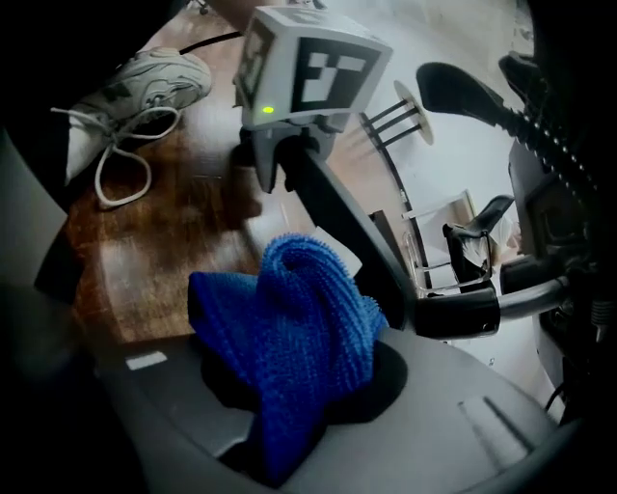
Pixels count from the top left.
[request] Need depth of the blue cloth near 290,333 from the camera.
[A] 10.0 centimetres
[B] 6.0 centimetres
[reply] B
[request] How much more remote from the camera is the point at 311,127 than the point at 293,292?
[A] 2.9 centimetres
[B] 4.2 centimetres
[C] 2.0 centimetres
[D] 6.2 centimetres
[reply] D
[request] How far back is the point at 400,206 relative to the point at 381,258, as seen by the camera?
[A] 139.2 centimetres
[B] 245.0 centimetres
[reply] A
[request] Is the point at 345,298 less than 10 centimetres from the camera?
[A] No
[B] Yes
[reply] B
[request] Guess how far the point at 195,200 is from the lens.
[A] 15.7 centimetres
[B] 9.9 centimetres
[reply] A
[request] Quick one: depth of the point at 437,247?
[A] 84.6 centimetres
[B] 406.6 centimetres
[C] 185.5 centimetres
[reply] C
